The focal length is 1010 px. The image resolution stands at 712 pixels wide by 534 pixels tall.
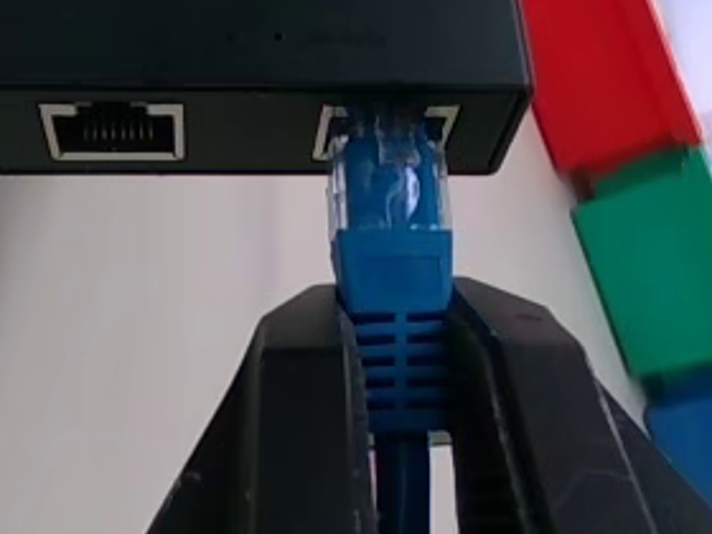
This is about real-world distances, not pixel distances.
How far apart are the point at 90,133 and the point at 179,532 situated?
5.2cm

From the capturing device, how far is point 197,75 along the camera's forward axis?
100mm

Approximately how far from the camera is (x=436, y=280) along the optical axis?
0.311ft

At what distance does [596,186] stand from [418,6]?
554 mm

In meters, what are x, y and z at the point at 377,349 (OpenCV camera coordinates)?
(0.002, 0.007, 0.093)

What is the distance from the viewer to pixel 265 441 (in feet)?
0.225

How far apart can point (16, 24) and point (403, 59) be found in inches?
1.56

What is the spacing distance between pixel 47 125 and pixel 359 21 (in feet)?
0.114

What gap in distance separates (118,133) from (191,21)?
0.047 ft

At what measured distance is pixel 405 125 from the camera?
104 mm

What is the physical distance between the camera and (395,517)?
95mm

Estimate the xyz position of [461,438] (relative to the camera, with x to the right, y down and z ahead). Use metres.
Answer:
(0.009, 0.014, 0.086)

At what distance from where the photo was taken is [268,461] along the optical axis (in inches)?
2.64

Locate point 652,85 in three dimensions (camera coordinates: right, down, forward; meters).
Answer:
(0.172, -0.106, 0.591)

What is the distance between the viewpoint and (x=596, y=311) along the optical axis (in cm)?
63.5

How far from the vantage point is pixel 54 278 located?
8.99 inches

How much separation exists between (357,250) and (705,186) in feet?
1.754

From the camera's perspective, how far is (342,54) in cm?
10.3
